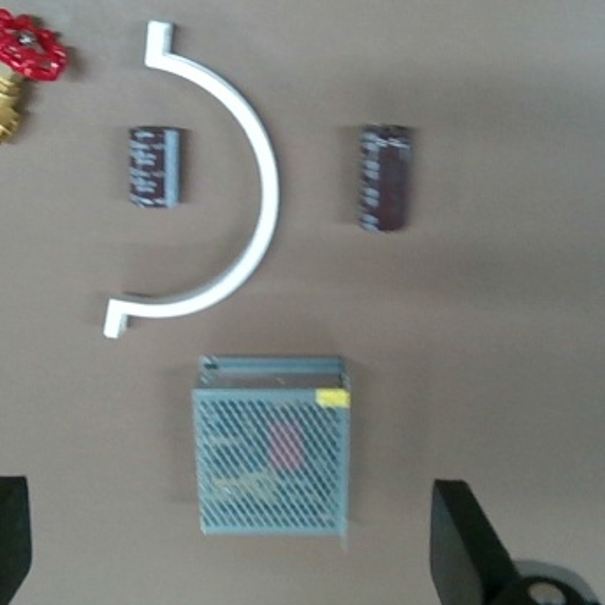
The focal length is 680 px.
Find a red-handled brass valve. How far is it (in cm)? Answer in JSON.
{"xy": [27, 50], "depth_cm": 37.6}
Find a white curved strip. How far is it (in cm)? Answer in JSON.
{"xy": [215, 291], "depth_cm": 43.1}
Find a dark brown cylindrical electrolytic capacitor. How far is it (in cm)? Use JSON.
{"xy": [386, 145], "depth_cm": 40.0}
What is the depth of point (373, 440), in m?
0.483
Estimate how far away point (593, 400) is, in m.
0.469
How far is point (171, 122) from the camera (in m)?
0.424
